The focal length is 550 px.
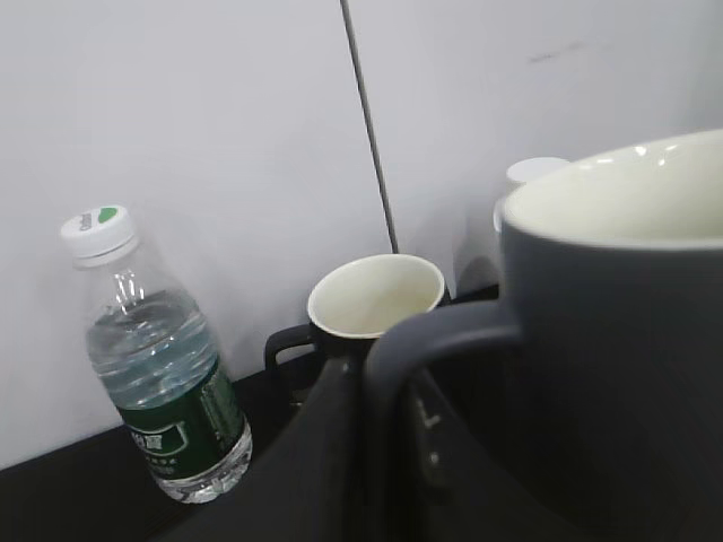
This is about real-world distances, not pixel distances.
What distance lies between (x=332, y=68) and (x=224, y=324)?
186mm

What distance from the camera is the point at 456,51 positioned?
1.208 ft

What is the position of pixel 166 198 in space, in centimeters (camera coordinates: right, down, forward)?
(-12.0, -3.3, 34.2)

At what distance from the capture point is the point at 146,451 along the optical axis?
302mm

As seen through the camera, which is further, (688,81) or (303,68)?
(688,81)

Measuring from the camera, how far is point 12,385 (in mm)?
358

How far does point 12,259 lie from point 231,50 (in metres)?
0.18

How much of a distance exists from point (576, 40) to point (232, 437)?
348 mm

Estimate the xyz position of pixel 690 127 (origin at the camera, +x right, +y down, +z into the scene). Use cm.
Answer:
(26.6, -10.1, 45.3)

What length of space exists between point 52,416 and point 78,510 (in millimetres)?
72

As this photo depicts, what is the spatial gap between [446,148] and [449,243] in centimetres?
7.3

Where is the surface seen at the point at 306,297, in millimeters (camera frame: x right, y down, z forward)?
(-40, 33, 400)

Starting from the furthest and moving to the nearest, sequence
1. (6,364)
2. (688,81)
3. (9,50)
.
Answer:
(688,81) > (6,364) > (9,50)

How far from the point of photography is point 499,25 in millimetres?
371

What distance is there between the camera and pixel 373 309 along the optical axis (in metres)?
0.35

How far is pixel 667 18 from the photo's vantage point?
410 mm

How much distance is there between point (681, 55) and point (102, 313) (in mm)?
438

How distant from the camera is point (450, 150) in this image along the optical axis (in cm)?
39.3

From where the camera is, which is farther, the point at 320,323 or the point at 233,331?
the point at 233,331

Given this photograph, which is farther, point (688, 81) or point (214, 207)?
point (688, 81)

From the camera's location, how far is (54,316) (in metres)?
0.35

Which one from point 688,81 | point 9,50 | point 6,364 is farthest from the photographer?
point 688,81

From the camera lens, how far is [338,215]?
383 millimetres
